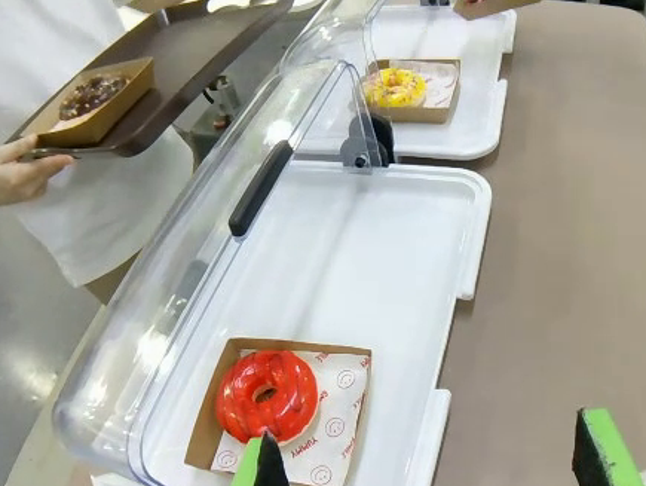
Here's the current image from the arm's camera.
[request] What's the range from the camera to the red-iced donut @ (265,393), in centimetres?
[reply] 45.6
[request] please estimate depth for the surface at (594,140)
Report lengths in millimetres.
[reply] 632
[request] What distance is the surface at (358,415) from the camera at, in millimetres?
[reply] 440
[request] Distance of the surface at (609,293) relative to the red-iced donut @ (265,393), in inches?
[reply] 13.6
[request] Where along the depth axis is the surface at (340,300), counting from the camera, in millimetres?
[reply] 541
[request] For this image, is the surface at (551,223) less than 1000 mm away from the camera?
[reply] yes
